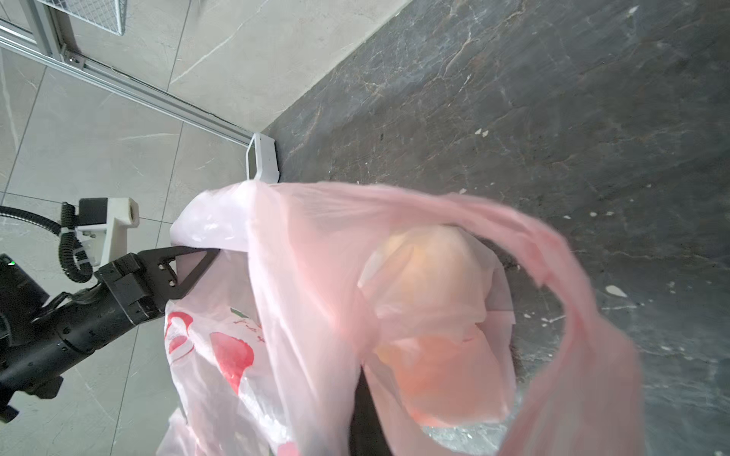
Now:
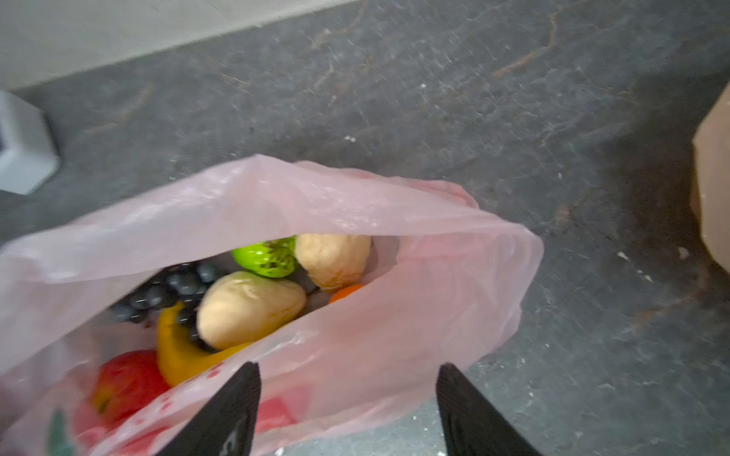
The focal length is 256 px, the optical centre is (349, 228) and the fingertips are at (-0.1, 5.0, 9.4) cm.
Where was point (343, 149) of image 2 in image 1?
[471, 147]
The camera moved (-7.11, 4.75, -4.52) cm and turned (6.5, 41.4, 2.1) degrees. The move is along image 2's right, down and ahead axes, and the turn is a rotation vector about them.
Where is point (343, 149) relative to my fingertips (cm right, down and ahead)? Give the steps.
In image 1: (471, 147)
Lens distortion: small
Corrected for the turn = (471, 147) rotated by (-6.5, -41.4, -2.1) degrees = (273, 182)
Disparity in x = 273 - 343 = -70 px
Pixels from centre = 273 - 349 = -76 px
Depth = (focal length * move right - pixels from centre * move ahead) / disparity = (256 * (-7.11) - (-76) * (-4.52)) / (-70) = (-1820.16 - 343.52) / (-70) = -2163.68 / (-70) = 30.9 cm
Right of the camera: about -0.7 cm
Down from the camera: about -8.9 cm
From the fingertips = (right, down, depth) - fingertips = (-0.7, -8.9, 30.9) - (-0.1, 5.0, 9.4) = (-0.6, -13.9, 21.5) cm
Would closing now pinch that exact spot? no
